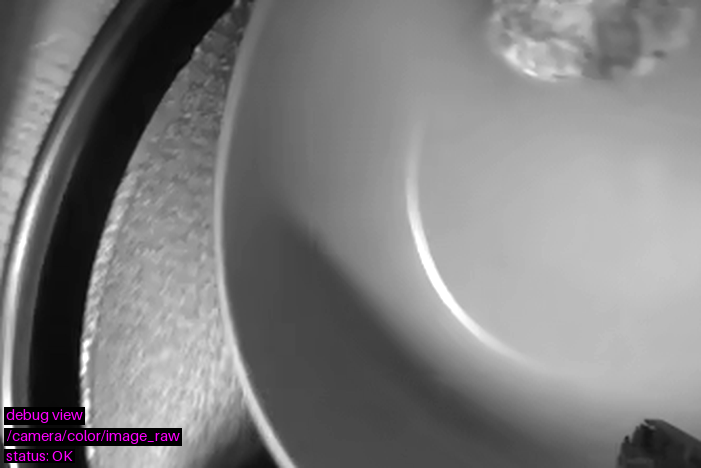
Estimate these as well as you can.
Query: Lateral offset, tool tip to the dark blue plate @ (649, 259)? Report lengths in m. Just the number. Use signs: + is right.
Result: +0.086
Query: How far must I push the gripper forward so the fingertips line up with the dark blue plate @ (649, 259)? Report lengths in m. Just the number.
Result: 0.081
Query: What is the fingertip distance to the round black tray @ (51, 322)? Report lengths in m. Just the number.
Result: 0.096
